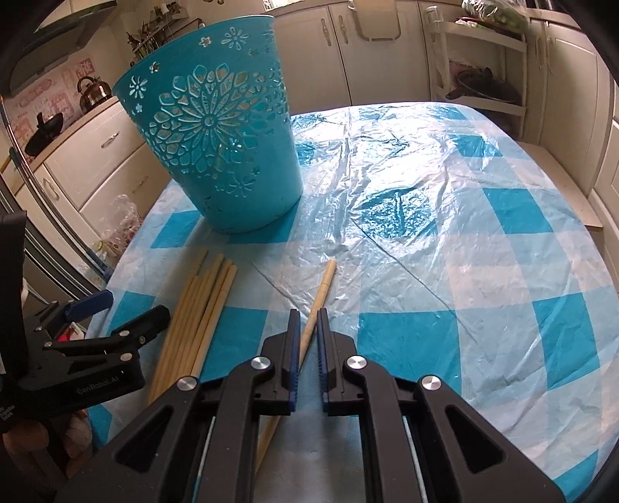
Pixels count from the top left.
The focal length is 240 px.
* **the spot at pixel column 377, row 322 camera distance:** 12.2 centimetres.
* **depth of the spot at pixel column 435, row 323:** 11.2 centimetres.
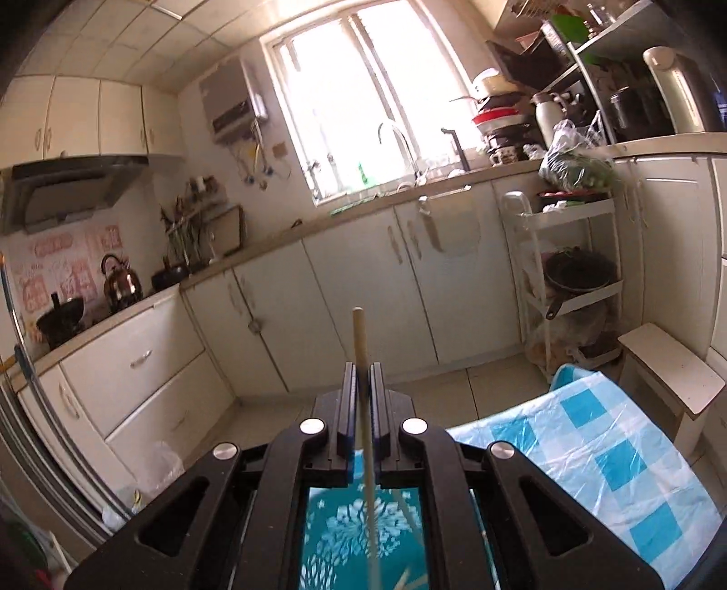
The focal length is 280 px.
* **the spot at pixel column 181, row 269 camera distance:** 135.7 centimetres.
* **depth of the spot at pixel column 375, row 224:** 103.5 centimetres.
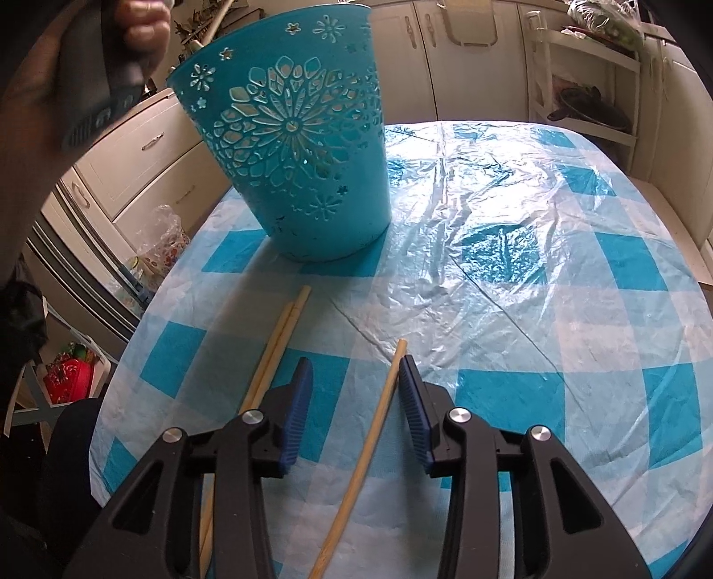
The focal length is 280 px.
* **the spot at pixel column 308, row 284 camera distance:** 18.3 centimetres.
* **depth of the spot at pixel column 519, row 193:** 19.1 centimetres.
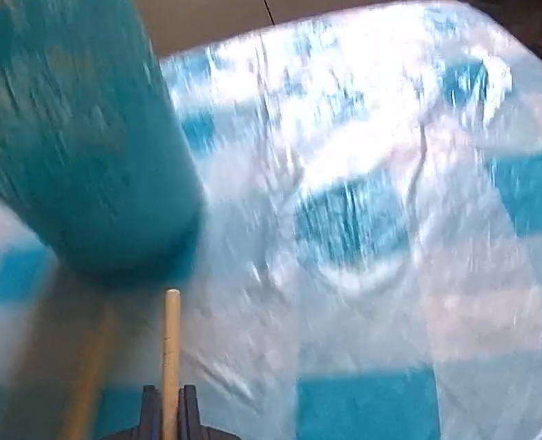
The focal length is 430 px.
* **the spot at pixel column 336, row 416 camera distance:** 14.6 centimetres.
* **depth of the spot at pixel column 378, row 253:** 19.5 centimetres.
